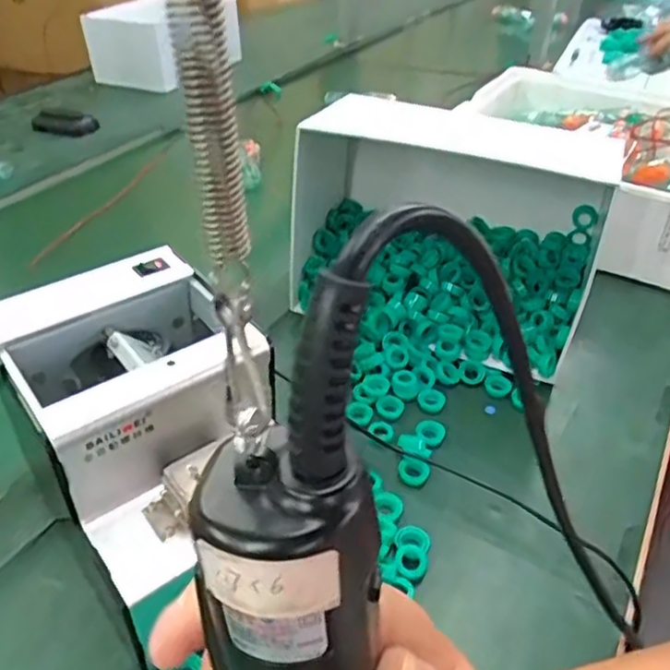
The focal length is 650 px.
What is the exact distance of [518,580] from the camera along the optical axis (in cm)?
40.5

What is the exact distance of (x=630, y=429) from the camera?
51.4 centimetres

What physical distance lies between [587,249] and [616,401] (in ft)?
0.444

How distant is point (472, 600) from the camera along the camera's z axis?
1.317 feet

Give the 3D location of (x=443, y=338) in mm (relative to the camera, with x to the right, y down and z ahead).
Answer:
(95, 3, 567)

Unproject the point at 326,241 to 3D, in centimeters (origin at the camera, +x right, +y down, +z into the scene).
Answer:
(-0.9, -9.2, 63.2)

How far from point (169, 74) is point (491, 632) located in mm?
1113

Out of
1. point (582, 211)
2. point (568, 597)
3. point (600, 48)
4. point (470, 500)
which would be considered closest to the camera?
point (568, 597)

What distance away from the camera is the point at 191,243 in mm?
1467

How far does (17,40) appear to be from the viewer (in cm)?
183.8

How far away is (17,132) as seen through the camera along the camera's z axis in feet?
3.460

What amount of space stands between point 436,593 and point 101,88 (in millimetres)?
1213

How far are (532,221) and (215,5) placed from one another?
3.209 feet

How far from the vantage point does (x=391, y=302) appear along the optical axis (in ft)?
1.926

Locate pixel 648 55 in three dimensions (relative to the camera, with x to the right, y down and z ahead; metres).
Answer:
(0.471, -0.420, 0.971)

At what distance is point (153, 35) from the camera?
1144mm

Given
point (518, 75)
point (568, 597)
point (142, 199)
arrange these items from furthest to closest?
point (142, 199) → point (518, 75) → point (568, 597)

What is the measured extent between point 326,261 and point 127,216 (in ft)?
2.939

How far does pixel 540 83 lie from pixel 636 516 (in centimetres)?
74.5

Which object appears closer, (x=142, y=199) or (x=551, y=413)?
(x=551, y=413)

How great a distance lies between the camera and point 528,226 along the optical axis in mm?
611

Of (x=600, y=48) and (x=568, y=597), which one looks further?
(x=600, y=48)

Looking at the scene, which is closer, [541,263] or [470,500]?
[470,500]
